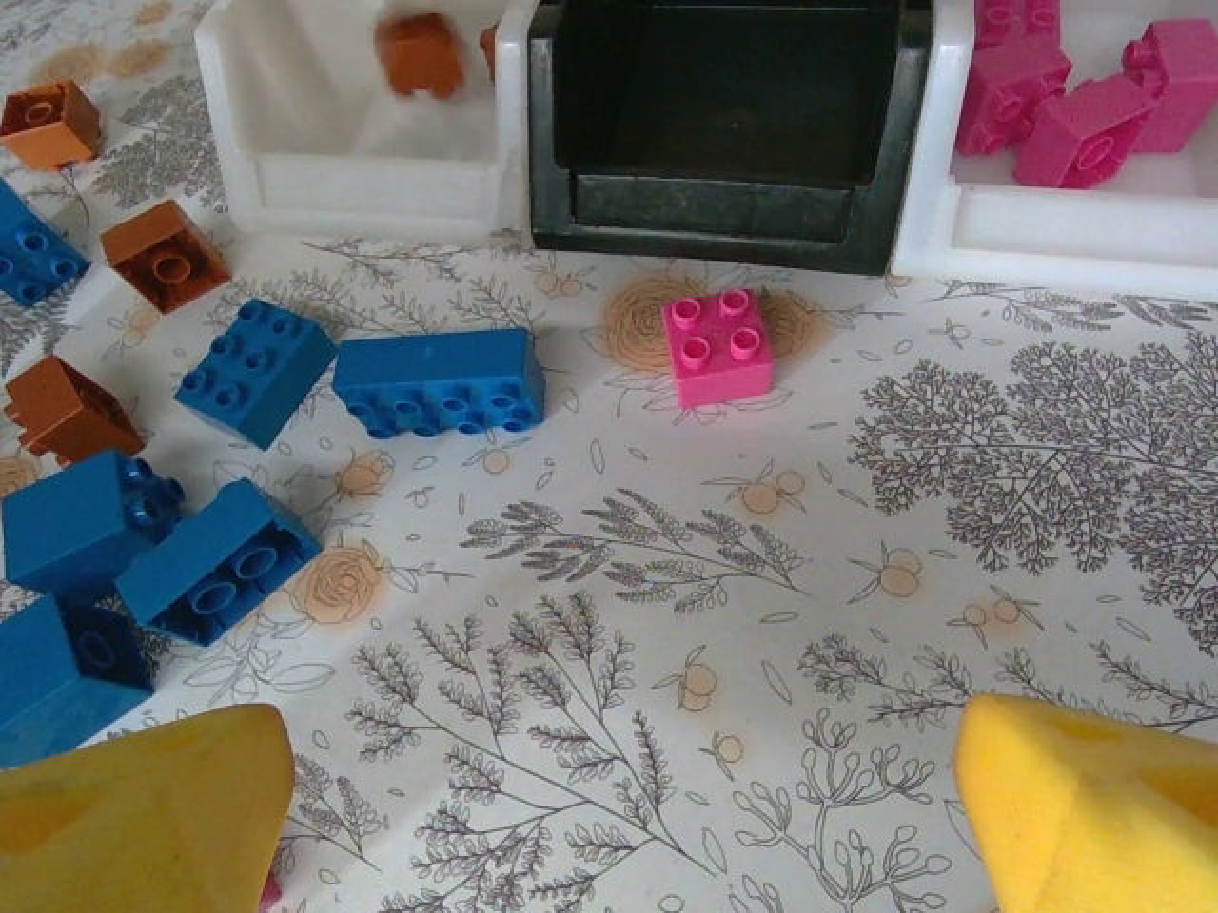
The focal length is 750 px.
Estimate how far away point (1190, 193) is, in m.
0.265
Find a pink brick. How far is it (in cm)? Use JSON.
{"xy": [718, 345], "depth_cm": 24.2}
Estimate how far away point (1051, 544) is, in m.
0.220
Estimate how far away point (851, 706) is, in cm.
20.7
